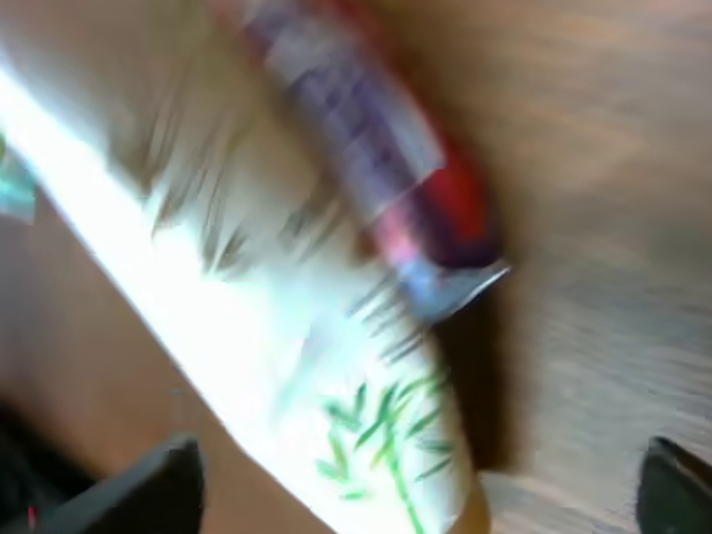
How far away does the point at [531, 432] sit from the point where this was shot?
19.7 cm
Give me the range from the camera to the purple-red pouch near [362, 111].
14.1 cm
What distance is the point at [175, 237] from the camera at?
13.4 cm
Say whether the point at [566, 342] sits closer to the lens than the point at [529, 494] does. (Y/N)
Y
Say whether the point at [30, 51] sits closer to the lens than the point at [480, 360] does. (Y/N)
Y
